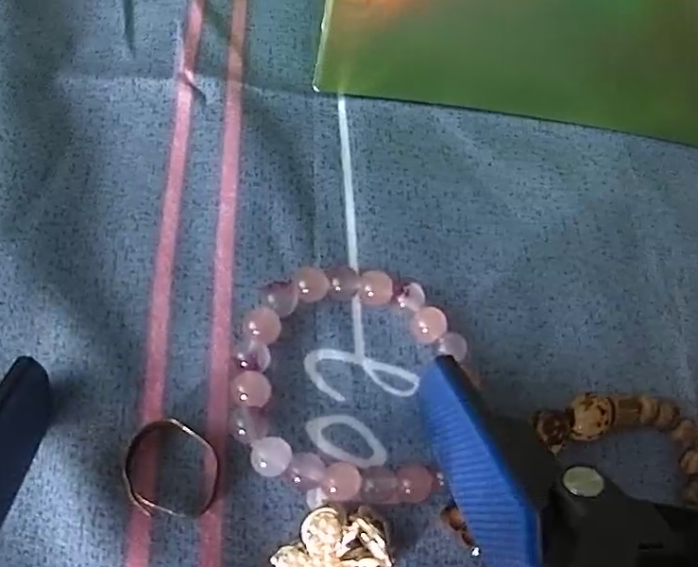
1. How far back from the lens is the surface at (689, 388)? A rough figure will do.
14 cm
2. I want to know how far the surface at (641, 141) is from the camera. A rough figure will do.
18 cm
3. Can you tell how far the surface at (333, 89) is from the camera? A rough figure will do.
16 cm
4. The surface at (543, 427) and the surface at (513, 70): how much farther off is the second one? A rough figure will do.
3 cm
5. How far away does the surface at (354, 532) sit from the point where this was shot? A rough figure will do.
11 cm
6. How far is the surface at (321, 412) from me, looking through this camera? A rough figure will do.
12 cm
